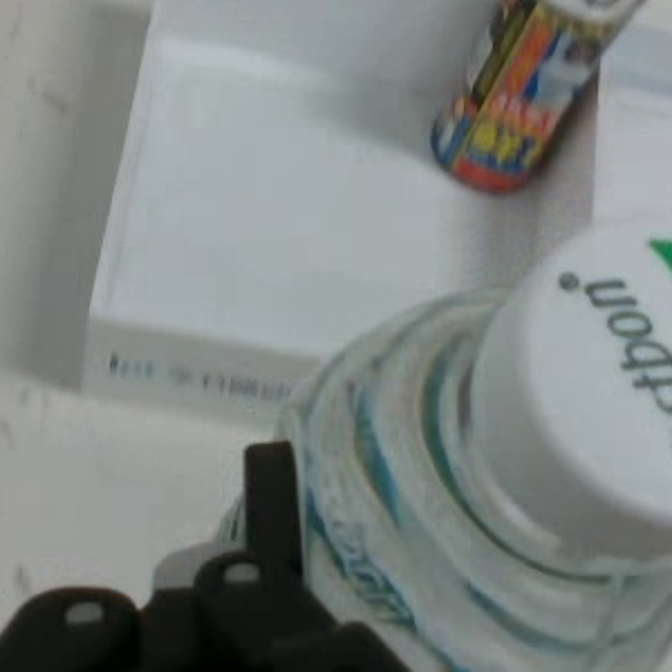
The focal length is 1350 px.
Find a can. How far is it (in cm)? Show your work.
Location: (536, 52)
Opposite edges: (490, 21), (588, 84)
Size in the image = sqrt((588 - 490)^2 + (84 - 21)^2) = 117 px
Actual size: about 4.8 cm
Depth = focal length * actual size / size in the image = 1350 * 4.8 / 117 = 55.4 cm
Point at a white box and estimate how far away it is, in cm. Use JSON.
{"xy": [211, 231], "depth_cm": 60.7}
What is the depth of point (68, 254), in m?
0.59
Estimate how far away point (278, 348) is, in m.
0.50
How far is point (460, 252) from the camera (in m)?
0.62
